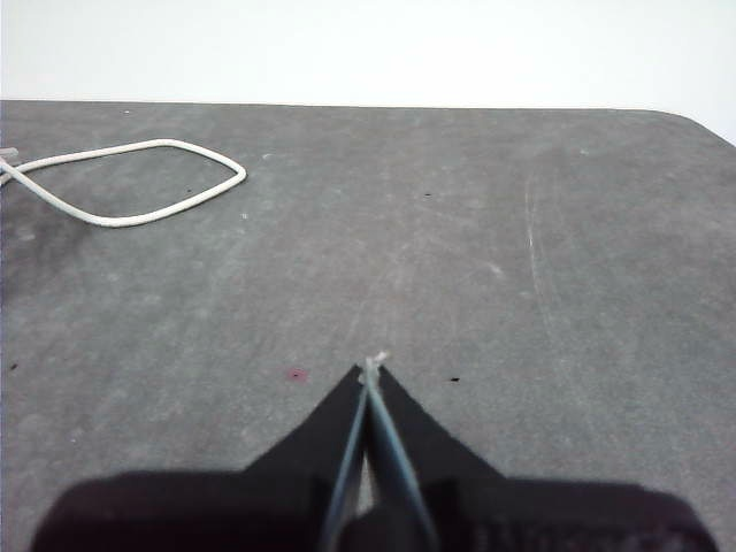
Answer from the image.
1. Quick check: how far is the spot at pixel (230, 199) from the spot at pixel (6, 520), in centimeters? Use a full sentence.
The actual distance between the spot at pixel (230, 199) and the spot at pixel (6, 520) is close to 30.7 centimeters.
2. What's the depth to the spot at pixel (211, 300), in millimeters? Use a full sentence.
The spot at pixel (211, 300) lies at roughly 344 millimeters from the camera.
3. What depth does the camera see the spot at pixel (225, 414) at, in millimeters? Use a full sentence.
The depth of the spot at pixel (225, 414) is 265 millimeters.
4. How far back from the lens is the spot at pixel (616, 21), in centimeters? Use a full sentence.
The spot at pixel (616, 21) lies at roughly 66.6 centimeters from the camera.
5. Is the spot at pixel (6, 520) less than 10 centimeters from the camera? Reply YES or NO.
NO
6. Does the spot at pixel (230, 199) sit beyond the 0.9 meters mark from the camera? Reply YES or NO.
NO
